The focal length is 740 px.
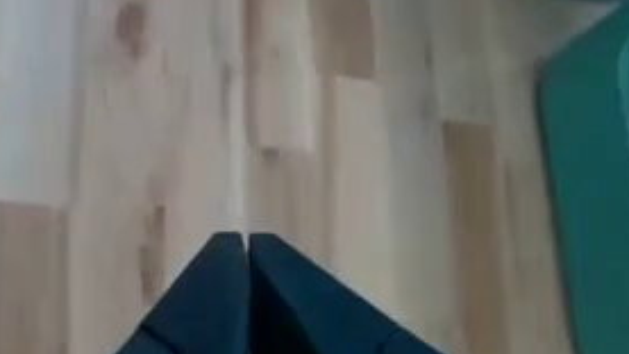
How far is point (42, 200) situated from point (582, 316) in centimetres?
31.5

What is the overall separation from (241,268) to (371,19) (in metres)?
0.384

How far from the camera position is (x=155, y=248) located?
0.354m

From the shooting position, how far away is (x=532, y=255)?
0.471m

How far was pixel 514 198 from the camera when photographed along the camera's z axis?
18.73 inches

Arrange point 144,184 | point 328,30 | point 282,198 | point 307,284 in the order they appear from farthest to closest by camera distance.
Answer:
point 328,30, point 282,198, point 144,184, point 307,284

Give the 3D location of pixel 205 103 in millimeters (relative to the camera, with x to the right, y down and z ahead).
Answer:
(-59, -39, 386)

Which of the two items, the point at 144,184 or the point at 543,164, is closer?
the point at 144,184

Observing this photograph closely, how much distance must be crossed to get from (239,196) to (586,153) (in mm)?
210

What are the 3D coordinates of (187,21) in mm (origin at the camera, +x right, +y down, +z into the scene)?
(-70, -85, 393)

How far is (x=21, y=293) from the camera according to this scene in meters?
0.317

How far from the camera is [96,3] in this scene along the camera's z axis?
1.210ft

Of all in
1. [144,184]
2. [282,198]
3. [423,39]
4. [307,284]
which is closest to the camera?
[307,284]

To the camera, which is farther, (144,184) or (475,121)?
(475,121)

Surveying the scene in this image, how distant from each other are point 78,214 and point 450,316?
215 millimetres

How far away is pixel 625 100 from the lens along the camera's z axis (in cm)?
43.1

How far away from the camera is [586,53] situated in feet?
1.532

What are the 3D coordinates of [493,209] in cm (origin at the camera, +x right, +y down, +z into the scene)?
(10.4, 1.9, 46.5)

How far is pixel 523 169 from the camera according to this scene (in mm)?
485

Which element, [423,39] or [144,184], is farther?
[423,39]

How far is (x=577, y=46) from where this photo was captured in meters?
0.477

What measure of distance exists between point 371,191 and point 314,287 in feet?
1.113

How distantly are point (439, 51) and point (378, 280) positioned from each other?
6.13 inches
